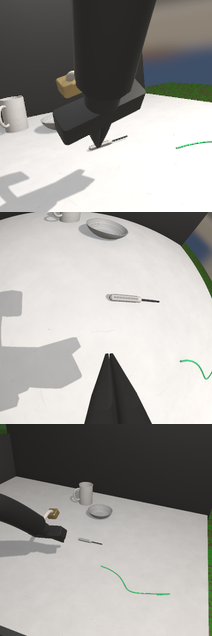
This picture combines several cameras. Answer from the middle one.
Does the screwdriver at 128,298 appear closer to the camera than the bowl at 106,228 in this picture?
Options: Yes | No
Yes
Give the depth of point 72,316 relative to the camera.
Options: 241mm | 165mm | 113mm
165mm
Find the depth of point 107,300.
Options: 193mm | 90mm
193mm
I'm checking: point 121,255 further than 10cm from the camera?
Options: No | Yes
Yes
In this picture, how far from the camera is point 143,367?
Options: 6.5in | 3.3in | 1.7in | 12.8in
6.5in
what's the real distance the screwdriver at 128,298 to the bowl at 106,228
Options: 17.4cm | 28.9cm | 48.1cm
28.9cm
